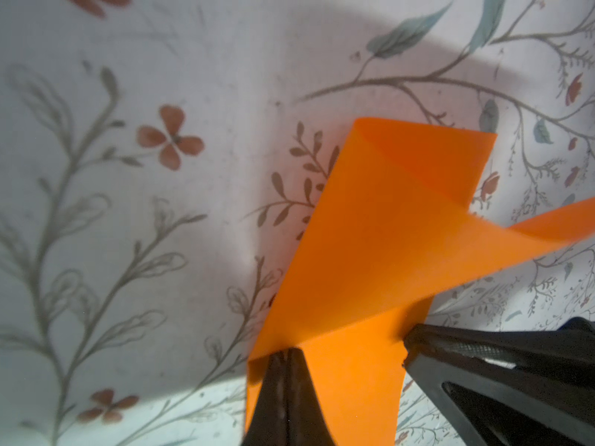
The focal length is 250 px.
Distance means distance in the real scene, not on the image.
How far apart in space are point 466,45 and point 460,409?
0.446 ft

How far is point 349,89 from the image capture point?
0.220 ft

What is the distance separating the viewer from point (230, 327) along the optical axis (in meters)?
0.08

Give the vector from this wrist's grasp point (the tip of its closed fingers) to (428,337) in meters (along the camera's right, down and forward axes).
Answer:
(0.069, 0.002, 0.031)

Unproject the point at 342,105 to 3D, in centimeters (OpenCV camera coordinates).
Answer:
(1.2, -3.0, 6.8)

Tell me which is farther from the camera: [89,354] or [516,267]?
[516,267]

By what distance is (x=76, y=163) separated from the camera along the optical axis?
0.05 m

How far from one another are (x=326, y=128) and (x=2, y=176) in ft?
0.23

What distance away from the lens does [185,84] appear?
1.99 inches

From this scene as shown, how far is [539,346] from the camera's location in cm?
11.6

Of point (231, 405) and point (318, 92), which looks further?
point (231, 405)

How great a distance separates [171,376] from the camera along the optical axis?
77mm

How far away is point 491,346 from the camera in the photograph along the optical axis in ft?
0.39

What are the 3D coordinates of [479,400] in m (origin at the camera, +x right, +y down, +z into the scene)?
(0.087, 0.079, 0.123)

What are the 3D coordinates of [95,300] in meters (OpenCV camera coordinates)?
(-0.049, 0.018, 0.059)

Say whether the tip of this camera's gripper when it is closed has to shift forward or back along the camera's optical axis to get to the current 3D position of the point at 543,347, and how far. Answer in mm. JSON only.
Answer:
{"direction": "forward", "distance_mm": 21}

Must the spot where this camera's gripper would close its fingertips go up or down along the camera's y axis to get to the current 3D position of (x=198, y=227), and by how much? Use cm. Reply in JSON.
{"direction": "up", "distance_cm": 4.9}

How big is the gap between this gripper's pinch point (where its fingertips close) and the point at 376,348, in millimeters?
50

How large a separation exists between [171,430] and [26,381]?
0.05 meters

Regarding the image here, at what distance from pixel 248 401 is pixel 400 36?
0.412 feet

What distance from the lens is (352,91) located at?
68mm

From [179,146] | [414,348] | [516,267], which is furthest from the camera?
[516,267]

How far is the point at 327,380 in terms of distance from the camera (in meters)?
0.11

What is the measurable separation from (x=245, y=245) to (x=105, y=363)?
4.8cm

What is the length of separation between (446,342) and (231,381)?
0.332 feet

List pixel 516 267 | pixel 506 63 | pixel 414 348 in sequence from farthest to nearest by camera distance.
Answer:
pixel 516 267, pixel 414 348, pixel 506 63
